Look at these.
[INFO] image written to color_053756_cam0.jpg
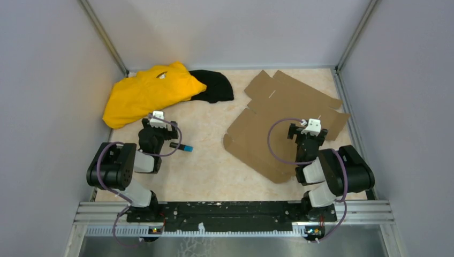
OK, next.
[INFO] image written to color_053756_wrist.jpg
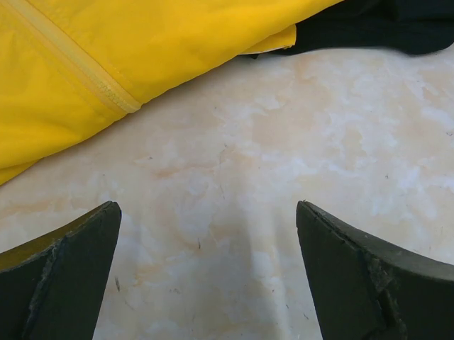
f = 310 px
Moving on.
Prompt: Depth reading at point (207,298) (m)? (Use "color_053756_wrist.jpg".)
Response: 0.182

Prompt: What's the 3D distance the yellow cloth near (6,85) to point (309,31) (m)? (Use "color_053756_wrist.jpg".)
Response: 0.245

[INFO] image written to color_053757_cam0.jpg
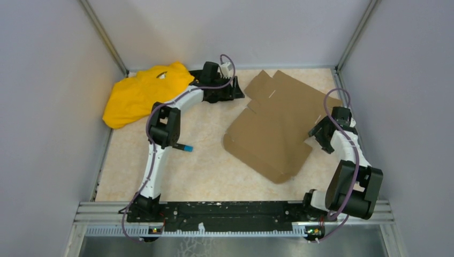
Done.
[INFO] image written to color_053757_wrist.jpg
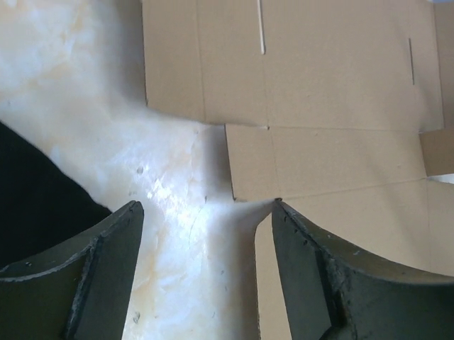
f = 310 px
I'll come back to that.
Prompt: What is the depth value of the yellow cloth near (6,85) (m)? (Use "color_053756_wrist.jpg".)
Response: 0.198

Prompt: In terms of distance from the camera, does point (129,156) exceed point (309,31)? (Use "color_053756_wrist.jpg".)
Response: no

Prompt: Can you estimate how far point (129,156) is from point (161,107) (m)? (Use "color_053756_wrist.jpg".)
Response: 0.051

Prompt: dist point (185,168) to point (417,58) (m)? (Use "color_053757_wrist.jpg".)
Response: 0.369

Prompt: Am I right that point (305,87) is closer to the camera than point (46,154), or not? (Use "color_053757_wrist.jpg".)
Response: no

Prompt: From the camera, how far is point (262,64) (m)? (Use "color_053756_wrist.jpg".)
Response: 0.274

